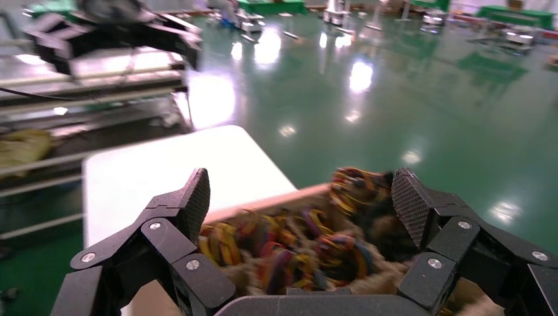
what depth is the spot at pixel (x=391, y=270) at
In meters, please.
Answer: 0.406 meters
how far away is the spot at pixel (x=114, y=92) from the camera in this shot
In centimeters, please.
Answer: 134.0 centimeters
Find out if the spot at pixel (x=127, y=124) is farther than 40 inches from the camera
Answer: yes
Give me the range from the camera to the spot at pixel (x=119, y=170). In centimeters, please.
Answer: 94.9 centimeters
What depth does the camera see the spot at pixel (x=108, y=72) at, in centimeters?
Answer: 132.7 centimeters
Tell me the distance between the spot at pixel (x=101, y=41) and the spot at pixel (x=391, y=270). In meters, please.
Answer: 0.461 meters
